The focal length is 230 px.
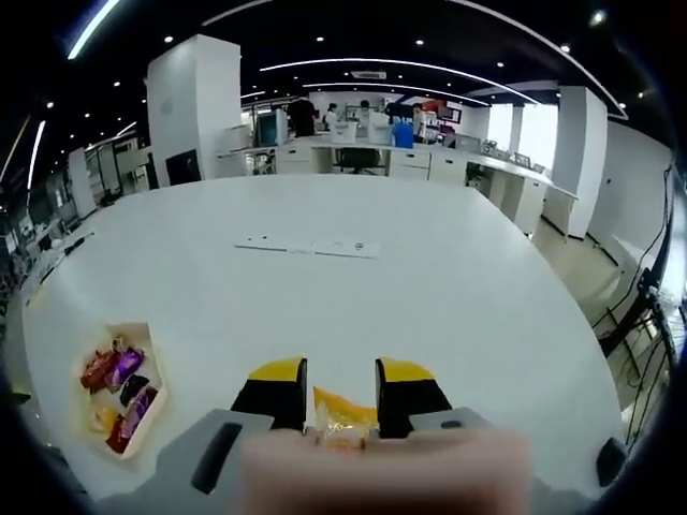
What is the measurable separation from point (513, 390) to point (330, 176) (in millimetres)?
901

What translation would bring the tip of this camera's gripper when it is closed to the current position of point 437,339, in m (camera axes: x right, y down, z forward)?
(0.108, 0.042, 0.124)

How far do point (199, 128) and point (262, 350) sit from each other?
2.918m

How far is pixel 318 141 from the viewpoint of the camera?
2.246 metres

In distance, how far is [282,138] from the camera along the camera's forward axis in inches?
82.43

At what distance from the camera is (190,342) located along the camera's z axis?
23.8cm

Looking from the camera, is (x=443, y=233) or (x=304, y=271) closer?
(x=304, y=271)

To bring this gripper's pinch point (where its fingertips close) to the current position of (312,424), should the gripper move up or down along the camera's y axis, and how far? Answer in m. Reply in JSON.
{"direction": "down", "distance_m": 0.101}

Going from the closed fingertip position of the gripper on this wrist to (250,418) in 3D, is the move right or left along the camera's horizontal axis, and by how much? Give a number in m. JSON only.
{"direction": "left", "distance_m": 0.040}

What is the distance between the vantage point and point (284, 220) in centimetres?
53.4

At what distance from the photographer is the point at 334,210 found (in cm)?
57.6

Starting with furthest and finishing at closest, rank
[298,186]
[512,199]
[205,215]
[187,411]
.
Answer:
[512,199] → [298,186] → [205,215] → [187,411]

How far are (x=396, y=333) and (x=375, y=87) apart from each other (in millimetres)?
7808

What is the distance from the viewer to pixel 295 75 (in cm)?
472.4

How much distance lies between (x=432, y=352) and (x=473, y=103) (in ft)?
27.487

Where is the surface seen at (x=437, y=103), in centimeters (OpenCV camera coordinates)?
(315.8, -516.1, 563.5)

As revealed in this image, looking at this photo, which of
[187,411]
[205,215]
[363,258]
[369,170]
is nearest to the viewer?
[187,411]

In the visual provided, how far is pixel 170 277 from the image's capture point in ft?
1.141

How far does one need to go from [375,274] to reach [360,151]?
302.9cm

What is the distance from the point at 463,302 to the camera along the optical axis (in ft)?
0.991

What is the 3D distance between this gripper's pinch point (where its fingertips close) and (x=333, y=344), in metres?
0.134

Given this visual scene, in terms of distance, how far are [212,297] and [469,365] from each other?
14.60 inches

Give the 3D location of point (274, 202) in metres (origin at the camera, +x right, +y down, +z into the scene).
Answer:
(-0.198, -0.174, 0.640)

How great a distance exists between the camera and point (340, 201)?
63.9cm

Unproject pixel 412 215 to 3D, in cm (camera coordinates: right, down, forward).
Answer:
(18.5, -11.8, 55.9)

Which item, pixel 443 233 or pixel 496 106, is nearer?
pixel 443 233

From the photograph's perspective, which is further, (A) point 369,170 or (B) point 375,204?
(A) point 369,170
